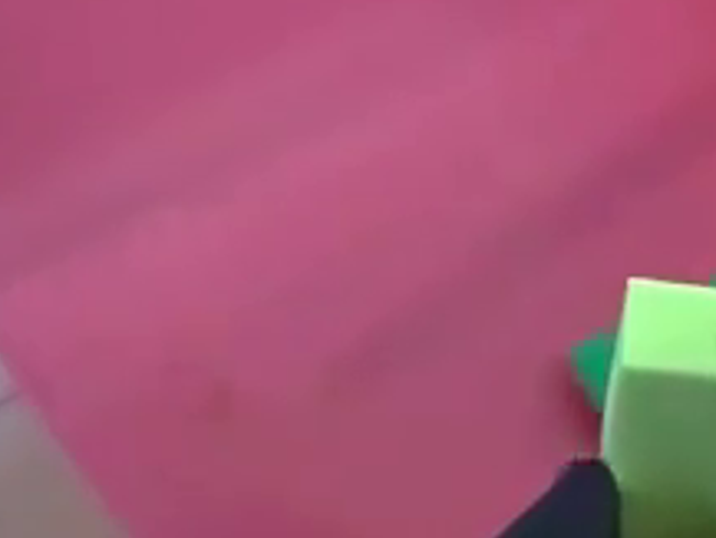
(1) Can you measure the yellow eraser seen at (711, 434) to the surface at (24, 34), in inches? Just the number.
Solution: 5.8
(2) From the camera's point of view, which is nearer: the yellow eraser seen at (711, 434) or the surface at (176, 127)?
Solution: yellow eraser seen at (711, 434)
(3) how far away is the surface at (275, 209) from the camera in this shot
Use inches. Just the number.
Solution: 7.6
(4) What depth does the camera see the surface at (24, 34) at, in inches? Just the number.
Solution: 7.9
(5) Is the surface at (638, 453) set back farther from the camera than the surface at (189, 463)?
Solution: No
(6) What's the camera depth reading for the surface at (117, 404), in inches? Just the number.
Solution: 6.9
